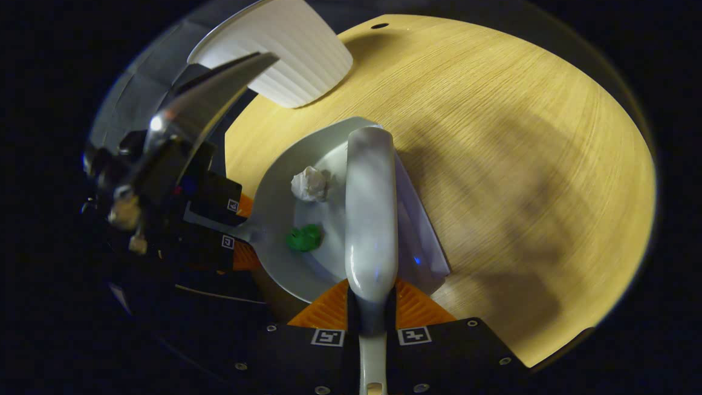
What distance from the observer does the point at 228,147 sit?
0.53 m

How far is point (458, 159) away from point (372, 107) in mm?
154

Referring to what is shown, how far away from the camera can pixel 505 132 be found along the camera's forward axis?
0.520ft

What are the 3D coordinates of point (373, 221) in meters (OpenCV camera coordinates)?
(0.014, 0.017, 0.119)

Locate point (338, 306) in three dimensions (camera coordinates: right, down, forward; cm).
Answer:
(-0.9, 7.4, 9.9)

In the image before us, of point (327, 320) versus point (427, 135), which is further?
point (427, 135)

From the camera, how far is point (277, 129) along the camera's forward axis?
1.256ft

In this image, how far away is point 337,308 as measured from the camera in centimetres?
9.7

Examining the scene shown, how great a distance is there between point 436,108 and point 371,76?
0.15 meters

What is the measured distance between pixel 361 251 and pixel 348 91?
307mm

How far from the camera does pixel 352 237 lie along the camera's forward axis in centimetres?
11.9

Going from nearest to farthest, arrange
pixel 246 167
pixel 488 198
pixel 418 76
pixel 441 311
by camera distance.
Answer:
pixel 441 311, pixel 488 198, pixel 418 76, pixel 246 167

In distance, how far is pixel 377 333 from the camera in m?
0.10

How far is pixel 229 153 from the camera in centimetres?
51.6

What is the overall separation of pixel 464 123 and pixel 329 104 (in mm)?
231

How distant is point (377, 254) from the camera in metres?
0.11

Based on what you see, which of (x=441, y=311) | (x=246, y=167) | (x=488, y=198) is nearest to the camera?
(x=441, y=311)

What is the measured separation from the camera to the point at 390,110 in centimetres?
23.9

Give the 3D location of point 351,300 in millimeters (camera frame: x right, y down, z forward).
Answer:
(-1, 74, 106)

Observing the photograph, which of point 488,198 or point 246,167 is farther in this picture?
point 246,167

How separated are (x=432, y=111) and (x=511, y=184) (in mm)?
140

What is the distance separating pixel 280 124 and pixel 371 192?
1.173 ft

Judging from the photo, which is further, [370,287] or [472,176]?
[472,176]
